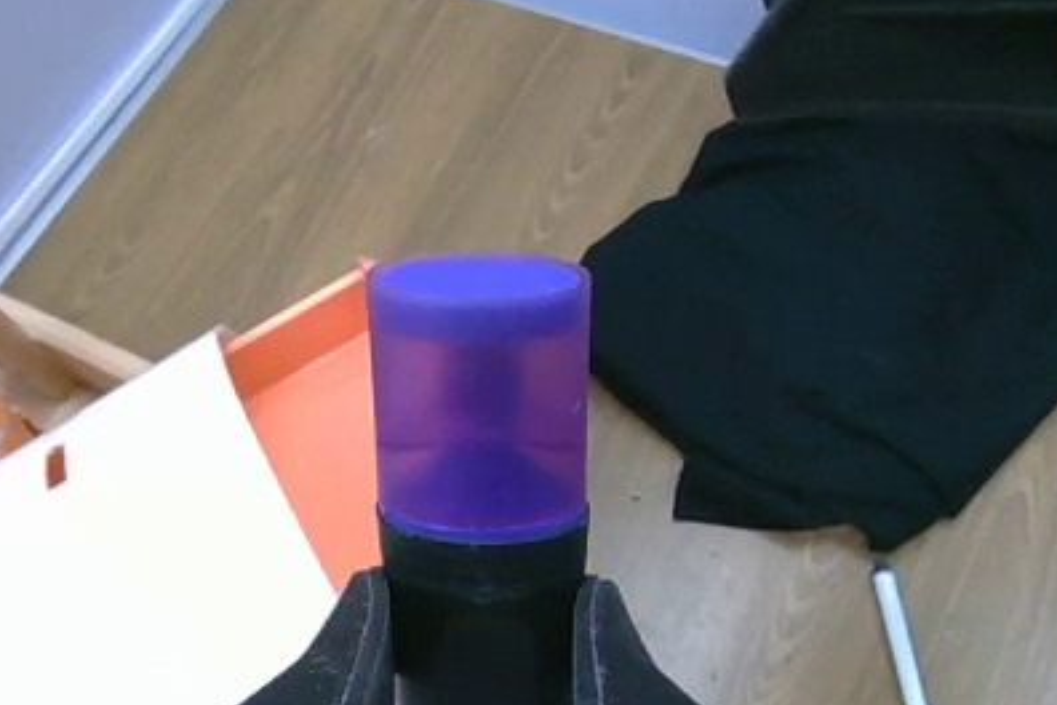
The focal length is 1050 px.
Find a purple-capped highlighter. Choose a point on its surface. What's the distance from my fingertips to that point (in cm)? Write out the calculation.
Where the fingertips would meet: at (496, 604), depth ~ 14.9 cm
Purple-capped highlighter: at (476, 337), depth ~ 11.6 cm
Ahead = object depth - fingertip depth = 11.6 - 14.9 = -3.3 cm
Right of the fingertips ~ -0.1 cm
Down from the fingertips ~ -3.4 cm
Distance = sqrt(ahead**2 + right**2 + down**2) = sqrt((-3.3)**2 + (-0.1)**2 + (-3.4)**2) = 4.7 cm
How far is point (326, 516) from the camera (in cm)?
34.5
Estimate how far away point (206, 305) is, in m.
0.614
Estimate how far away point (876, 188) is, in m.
0.566
